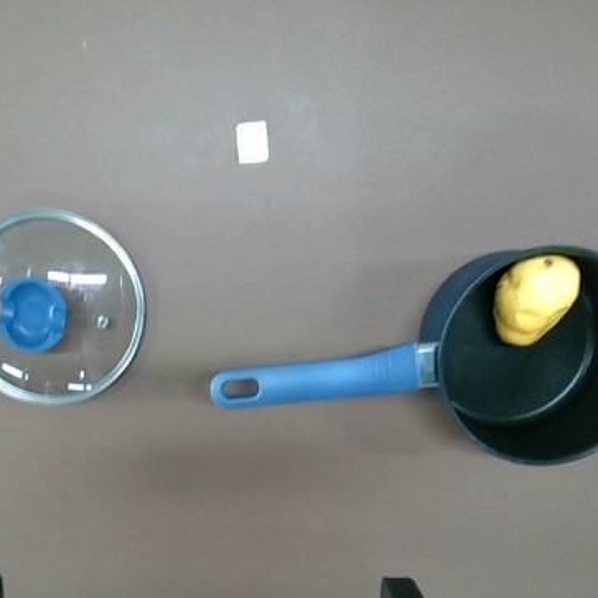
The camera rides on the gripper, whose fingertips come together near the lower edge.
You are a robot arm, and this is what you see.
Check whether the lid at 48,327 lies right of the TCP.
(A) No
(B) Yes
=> (A)
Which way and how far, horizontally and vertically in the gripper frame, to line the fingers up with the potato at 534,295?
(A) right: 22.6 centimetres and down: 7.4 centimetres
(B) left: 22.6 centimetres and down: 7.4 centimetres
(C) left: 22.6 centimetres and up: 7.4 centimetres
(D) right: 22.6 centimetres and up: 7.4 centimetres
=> (D)
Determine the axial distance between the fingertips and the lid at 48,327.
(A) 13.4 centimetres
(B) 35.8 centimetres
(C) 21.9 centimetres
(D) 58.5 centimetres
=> (B)
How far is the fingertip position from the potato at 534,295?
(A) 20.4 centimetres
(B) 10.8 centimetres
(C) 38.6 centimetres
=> (C)
